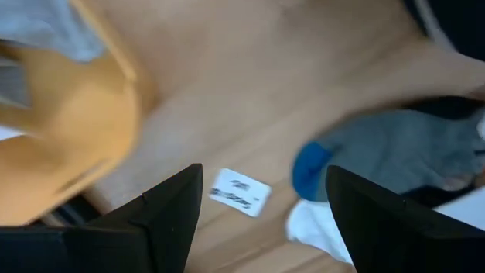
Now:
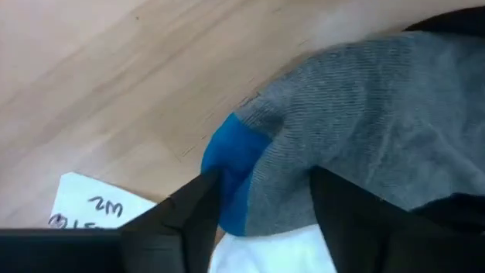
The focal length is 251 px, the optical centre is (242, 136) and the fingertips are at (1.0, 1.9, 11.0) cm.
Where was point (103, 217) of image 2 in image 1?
[238, 191]
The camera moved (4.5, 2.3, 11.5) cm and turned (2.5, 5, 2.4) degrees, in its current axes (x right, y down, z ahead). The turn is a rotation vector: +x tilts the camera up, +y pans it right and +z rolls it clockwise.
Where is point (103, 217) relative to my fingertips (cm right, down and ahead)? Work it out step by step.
Match in image 1: (238, 191)
Lens distortion: small
Without the rotation = (238, 191) rotated by (-2.5, -5, -2.4) degrees = (218, 203)
Parallax in x = 218 - 103 = 115 px
Pixels from centre = 218 - 242 = -24 px
Depth = (focal length · move right - pixels from centre · move ahead) / parallax = (251 · 4.5 - (-24) · 11.5) / 115 = (1129.5 - (-276)) / 115 = 1405.5 / 115 = 12.2 cm
Right of the camera = (x - centre x) · depth / focal length = (103 - 242) · 12.2 / 251 = -6.8 cm
Down from the camera = (y - centre y) · depth / focal length = (217 - 136) · 12.2 / 251 = 3.9 cm
Offset = (right, down, depth) - fingertips = (-6.8, 3.9, 12.2) - (1.0, 1.9, 11.0) = (-7.8, 2.0, 1.2) cm
If I closed now, would that point be between the fingertips? no
